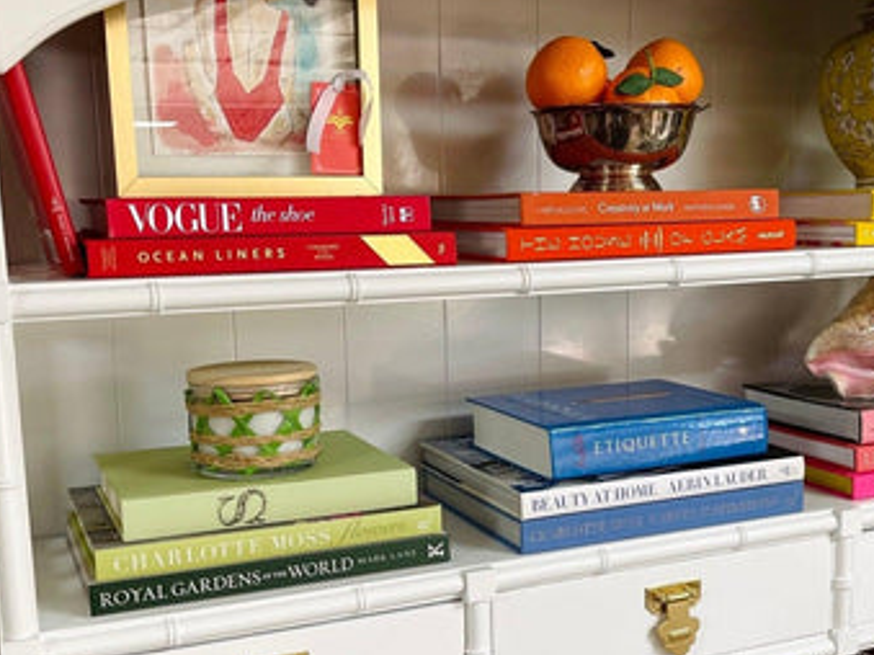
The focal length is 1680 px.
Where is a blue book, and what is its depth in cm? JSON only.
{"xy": [620, 514], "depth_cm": 145.7}
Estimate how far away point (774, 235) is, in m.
1.48
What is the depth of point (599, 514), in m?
1.45
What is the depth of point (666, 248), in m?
1.43
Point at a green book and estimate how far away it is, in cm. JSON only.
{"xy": [259, 573], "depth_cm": 132.8}
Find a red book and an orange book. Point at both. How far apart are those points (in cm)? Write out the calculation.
Red book: at (266, 254), depth ~ 129.5 cm
Orange book: at (604, 207), depth ~ 141.4 cm
Gap across the image ~ 27.2 cm
Depth gap = 141.4 - 129.5 = 11.9 cm
Straight-line distance = sqrt(gap across the image**2 + depth gap**2) = sqrt(27.2**2 + 11.9**2) = 29.7 cm
